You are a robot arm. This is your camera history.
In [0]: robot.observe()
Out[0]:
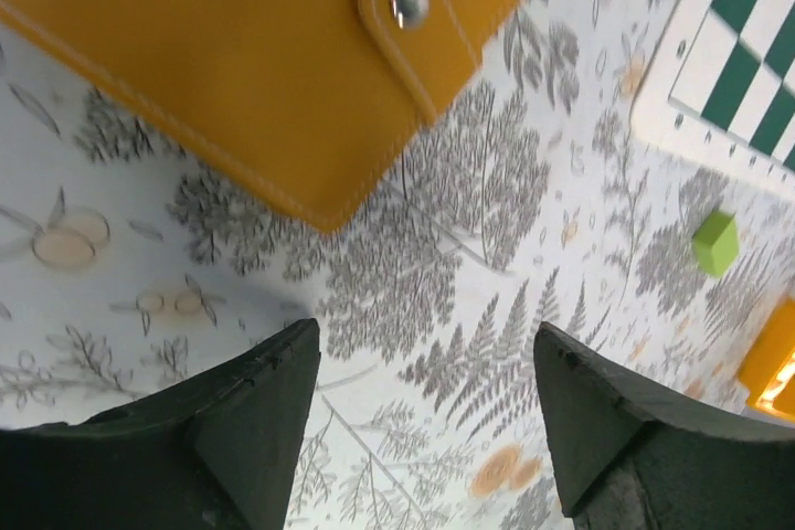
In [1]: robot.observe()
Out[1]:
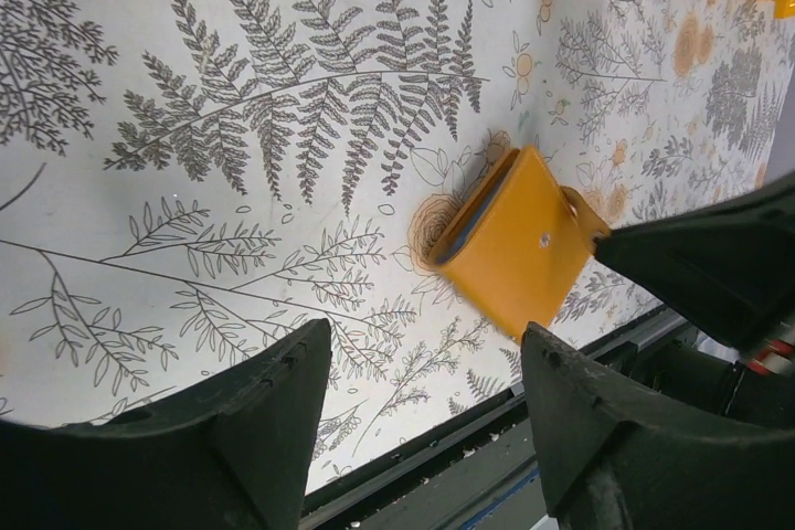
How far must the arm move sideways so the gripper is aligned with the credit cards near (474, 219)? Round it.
Right by 1 in.
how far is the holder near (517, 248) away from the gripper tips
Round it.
About 4 in.
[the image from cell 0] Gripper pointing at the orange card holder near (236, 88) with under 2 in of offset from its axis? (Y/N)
N.
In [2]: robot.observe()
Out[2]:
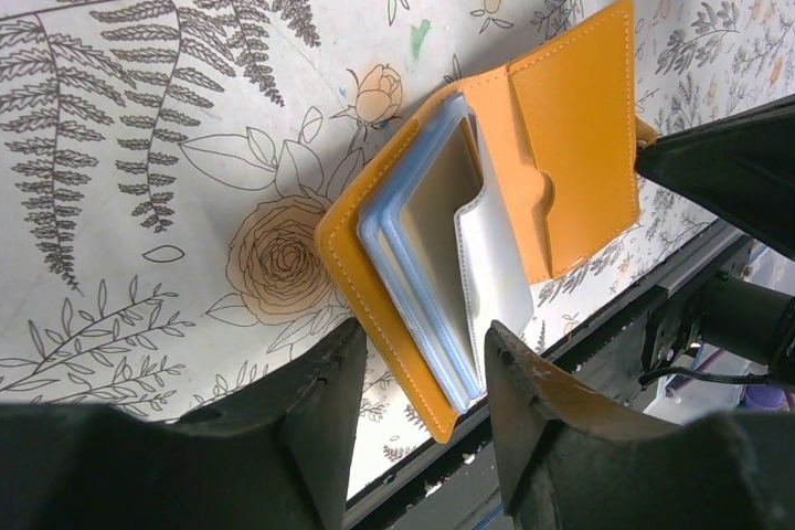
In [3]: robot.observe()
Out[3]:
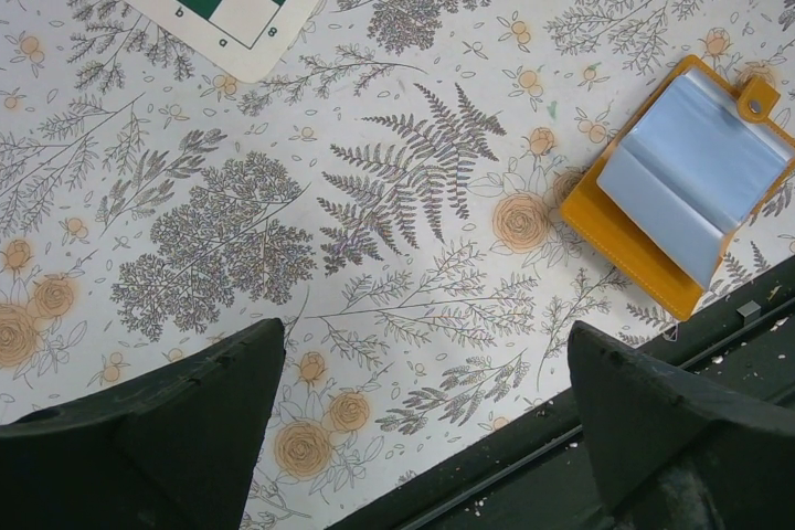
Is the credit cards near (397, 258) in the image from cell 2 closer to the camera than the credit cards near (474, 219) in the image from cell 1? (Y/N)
Y.
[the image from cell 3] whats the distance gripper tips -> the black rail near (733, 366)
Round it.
About 11 in.
